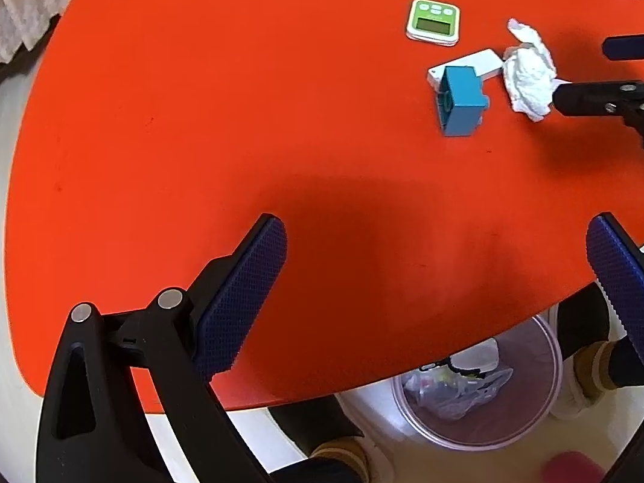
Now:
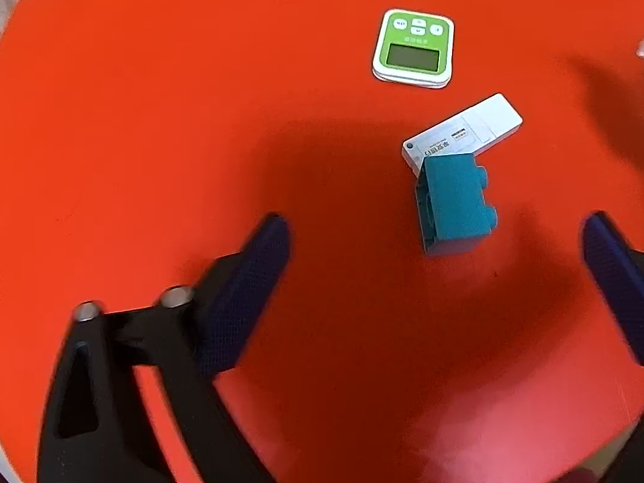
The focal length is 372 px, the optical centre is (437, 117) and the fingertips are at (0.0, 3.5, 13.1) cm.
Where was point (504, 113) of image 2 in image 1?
[493, 59]
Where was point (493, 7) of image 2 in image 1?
[487, 3]
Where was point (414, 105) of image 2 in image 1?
[434, 53]
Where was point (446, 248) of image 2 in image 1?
[458, 122]
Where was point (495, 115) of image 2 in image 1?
[487, 59]
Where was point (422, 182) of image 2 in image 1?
[442, 87]
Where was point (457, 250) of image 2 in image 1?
[466, 124]
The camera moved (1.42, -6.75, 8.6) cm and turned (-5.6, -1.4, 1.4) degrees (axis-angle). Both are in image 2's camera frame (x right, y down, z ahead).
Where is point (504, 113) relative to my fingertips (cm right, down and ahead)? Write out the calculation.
Match in image 1: (493, 59)
Lens distortion: small
Corrected for the turn = (493, 59) rotated by (5.6, 1.4, -1.4) degrees = (502, 19)
Parallax in y = 19 - 113 = -94 px
Pixels from centre = 19 - 117 = -98 px
Depth = (focal length * move down - pixels from centre * move ahead) / parallax = (372 * (-6.75) - (-98) * 8.6) / (-94) = (-2511 - (-842.8)) / (-94) = -1668.2 / (-94) = 17.7 cm
Right of the camera = (x - centre x) * depth / focal length = (504 - 437) * 17.7 / 372 = 3.2 cm
Down from the camera = (y - centre y) * depth / focal length = (113 - 117) * 17.7 / 372 = -0.2 cm
From the fingertips = (right, down, depth) - fingertips = (3.2, -0.2, 17.7) - (0.0, 3.5, 13.1) = (3.2, -3.7, 4.6) cm
Is that point where the fingertips would close? no
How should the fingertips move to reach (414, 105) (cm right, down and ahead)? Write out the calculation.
Match in image 1: (434, 53)
Lens distortion: small
Corrected for the turn = (434, 53) rotated by (5.6, 1.4, -1.4) degrees = (441, 15)
Parallax in y = 15 - 105 = -90 px
Pixels from centre = 15 - 117 = -102 px
Depth = (focal length * move down - pixels from centre * move ahead) / parallax = (372 * (-6.75) - (-102) * 8.6) / (-90) = (-2511 - (-877.2)) / (-90) = -1633.8 / (-90) = 18.2 cm
Right of the camera = (x - centre x) * depth / focal length = (414 - 437) * 18.2 / 372 = -1.1 cm
Down from the camera = (y - centre y) * depth / focal length = (105 - 117) * 18.2 / 372 = -0.6 cm
From the fingertips = (right, down, depth) - fingertips = (-1.1, -0.6, 18.2) - (0.0, 3.5, 13.1) = (-1.1, -4.1, 5.1) cm
Is that point where the fingertips would close? no
